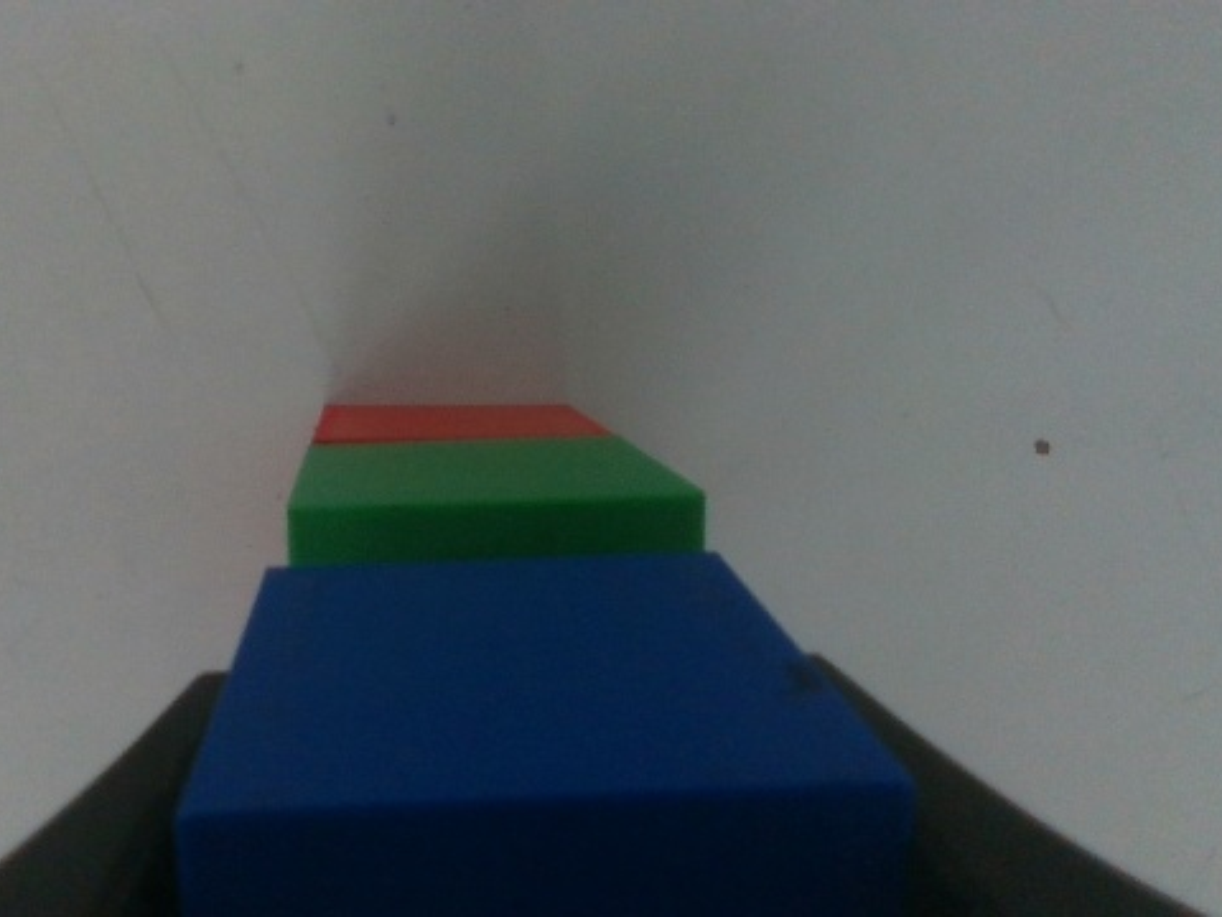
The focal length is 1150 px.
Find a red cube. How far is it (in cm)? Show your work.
Pixel: (454, 424)
Opposite edges: (319, 425), (599, 425)
Apparent size = 599 - 319 = 280 px
True size ≈ 5.3 cm
Distance = focal length · true size / apparent size = 1150 · 5.3 / 280 = 21.8 cm
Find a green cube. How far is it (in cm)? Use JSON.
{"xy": [497, 497], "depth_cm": 15.9}
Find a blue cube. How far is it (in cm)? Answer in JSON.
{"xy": [538, 739], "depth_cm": 10.0}
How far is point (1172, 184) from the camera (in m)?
0.241
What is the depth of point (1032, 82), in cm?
23.5
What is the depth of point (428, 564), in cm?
14.4
